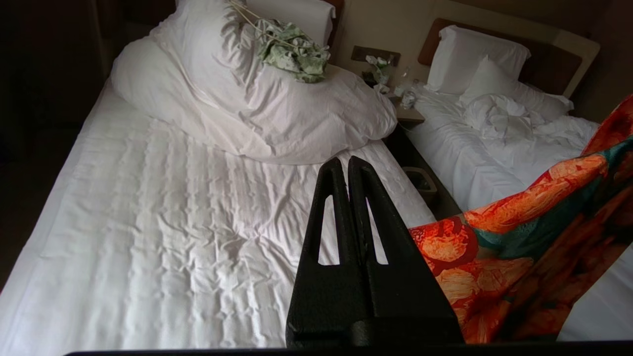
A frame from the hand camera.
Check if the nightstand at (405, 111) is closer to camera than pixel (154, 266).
No
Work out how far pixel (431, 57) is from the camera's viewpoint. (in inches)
90.1
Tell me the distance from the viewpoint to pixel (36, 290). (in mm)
669
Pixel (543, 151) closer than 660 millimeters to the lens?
No
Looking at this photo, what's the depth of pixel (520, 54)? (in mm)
2270
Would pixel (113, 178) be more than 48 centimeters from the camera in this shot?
Yes
